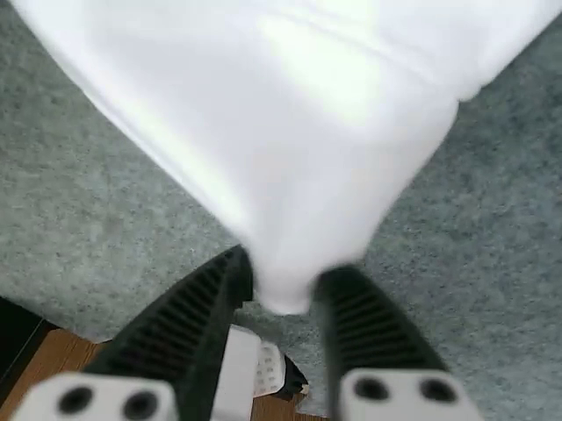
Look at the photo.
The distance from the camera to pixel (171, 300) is 10 centimeters.
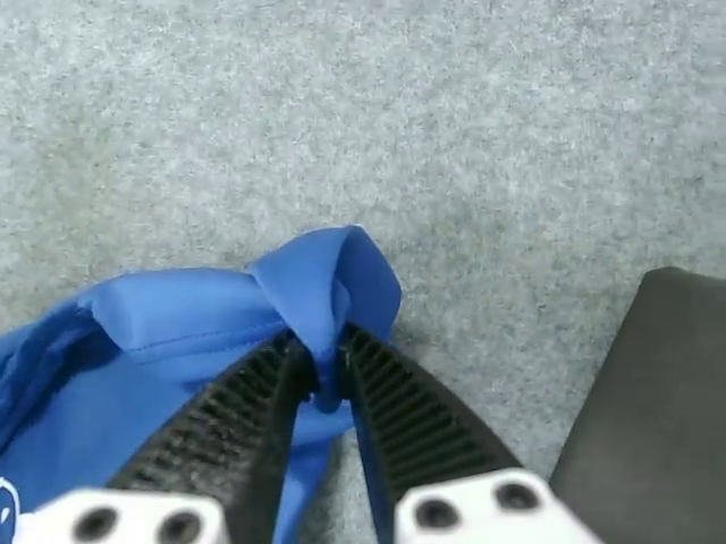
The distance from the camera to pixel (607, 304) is 19 centimeters.
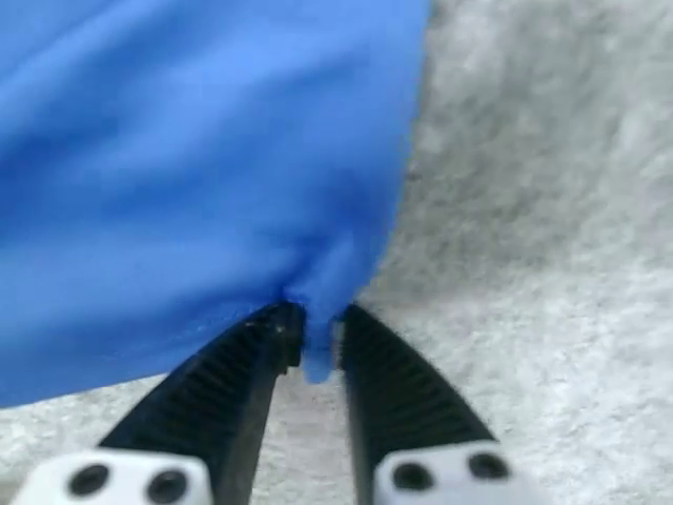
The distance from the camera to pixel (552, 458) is 18 centimeters.
